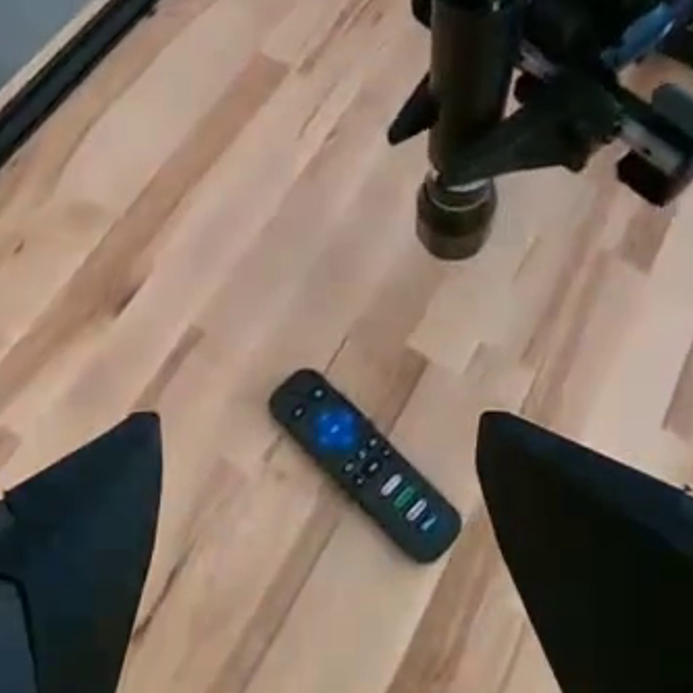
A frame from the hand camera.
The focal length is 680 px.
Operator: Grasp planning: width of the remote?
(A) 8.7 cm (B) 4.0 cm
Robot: (B)
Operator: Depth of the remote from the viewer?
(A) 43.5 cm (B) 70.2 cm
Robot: (A)
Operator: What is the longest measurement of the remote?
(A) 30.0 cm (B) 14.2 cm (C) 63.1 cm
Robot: (B)
